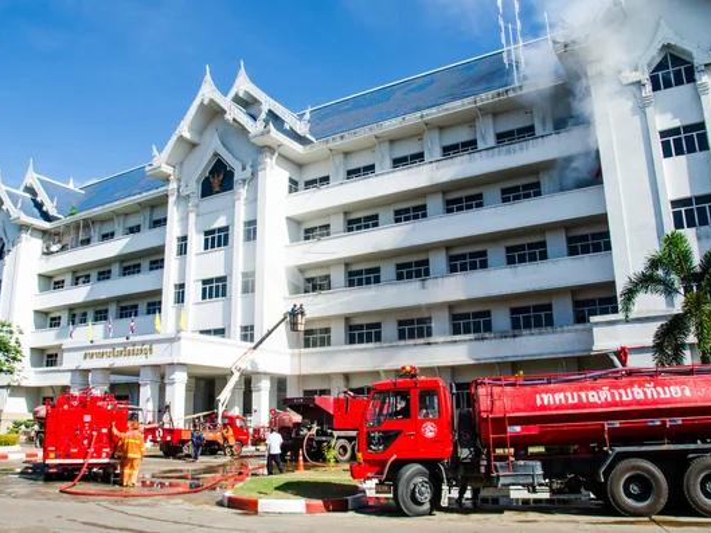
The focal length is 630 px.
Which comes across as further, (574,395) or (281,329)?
(281,329)

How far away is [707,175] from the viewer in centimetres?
2421

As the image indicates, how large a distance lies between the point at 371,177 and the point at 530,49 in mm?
10634

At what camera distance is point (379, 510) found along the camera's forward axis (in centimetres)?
1247

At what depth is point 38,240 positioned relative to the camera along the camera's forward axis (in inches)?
1864

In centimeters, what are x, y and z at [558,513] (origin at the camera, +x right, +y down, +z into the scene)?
(367, 447, 1143)

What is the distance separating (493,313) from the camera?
29.8 metres

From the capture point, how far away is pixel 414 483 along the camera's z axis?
11.7m

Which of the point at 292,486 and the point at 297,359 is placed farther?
the point at 297,359

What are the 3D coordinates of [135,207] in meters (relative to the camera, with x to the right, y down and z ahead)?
(-15.11, -4.06, 42.95)

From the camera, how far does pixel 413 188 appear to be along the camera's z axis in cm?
3157

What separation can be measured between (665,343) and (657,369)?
25.8ft

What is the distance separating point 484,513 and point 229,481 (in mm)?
7806

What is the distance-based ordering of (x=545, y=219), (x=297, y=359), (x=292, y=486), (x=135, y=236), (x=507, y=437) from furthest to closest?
(x=135, y=236), (x=297, y=359), (x=545, y=219), (x=292, y=486), (x=507, y=437)

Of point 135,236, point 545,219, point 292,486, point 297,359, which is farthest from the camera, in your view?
point 135,236

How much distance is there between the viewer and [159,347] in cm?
2904

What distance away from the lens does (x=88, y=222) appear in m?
46.1

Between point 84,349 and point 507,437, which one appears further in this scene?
point 84,349

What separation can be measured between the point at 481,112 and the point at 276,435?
20.5 metres

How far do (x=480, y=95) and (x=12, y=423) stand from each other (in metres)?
36.2

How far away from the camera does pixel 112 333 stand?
4066 cm

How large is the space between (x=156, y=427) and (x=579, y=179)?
70.0 feet

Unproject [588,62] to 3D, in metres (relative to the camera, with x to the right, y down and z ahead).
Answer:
(9.78, -8.59, 26.57)
